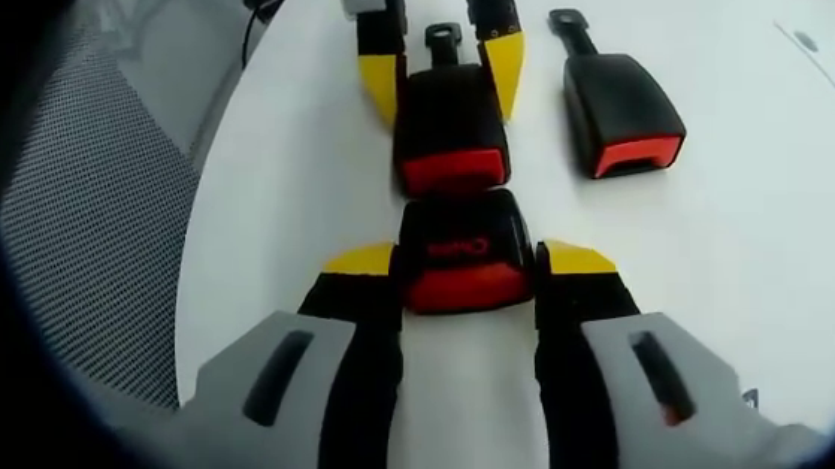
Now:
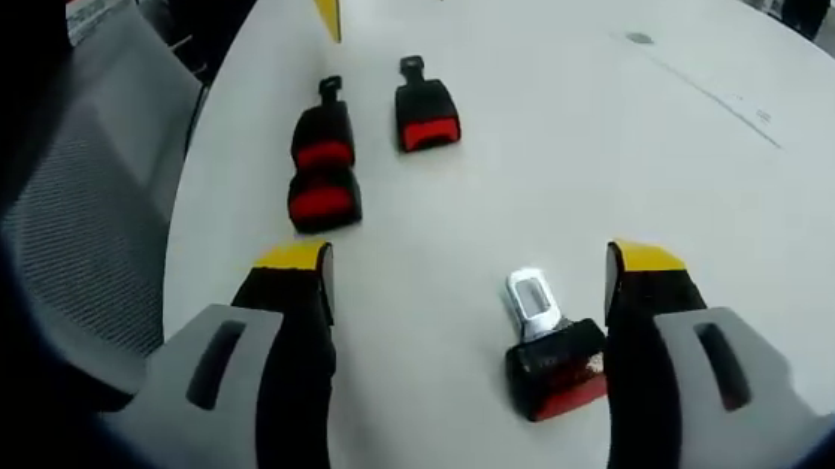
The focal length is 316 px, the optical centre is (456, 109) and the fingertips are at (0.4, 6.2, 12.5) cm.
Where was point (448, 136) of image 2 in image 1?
[656, 161]
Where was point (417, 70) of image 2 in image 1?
[579, 32]
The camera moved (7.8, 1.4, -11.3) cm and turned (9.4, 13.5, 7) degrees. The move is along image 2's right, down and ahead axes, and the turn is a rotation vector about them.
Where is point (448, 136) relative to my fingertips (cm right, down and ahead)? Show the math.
Match in image 1: (656, 161)
Lens distortion: too large to triangulate
Depth by eye ≈ 26.2 cm
Right of the camera = (x − centre x) × depth ÷ focal length = (448 − 456) × 26.2 ÷ 316 = -0.7 cm
Down from the camera = (y − centre y) × depth ÷ focal length = (136 − 109) × 26.2 ÷ 316 = 2.2 cm
From the fingertips = (right, down, depth) − fingertips = (-0.7, 2.2, 26.2) − (0.4, 6.2, 12.5) = (-1.1, -4.0, 13.7) cm
Between the fingers? no
